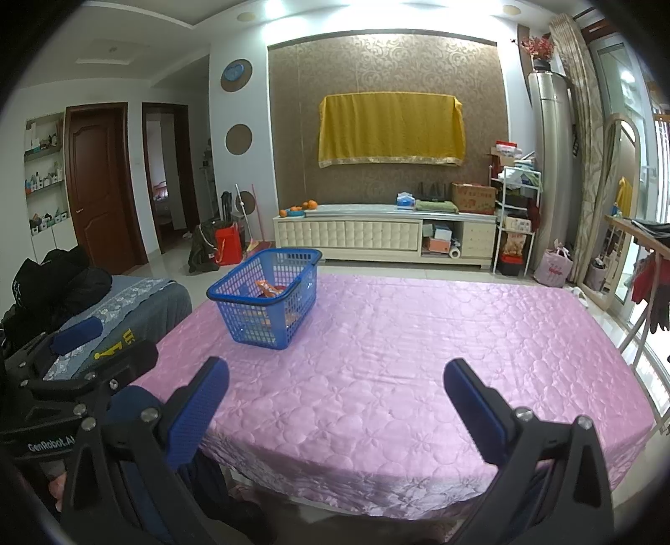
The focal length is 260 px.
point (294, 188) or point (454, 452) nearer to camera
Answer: Point (454, 452).
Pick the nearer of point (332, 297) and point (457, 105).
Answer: Point (332, 297).
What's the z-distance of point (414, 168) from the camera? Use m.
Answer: Roughly 1.77 m.
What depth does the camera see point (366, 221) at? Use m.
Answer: Roughly 1.72 m.
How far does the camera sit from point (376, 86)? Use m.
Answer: Roughly 1.51 m.
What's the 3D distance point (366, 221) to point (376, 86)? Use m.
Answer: Roughly 1.11 m.
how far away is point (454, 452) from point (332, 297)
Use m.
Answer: Roughly 0.45 m.
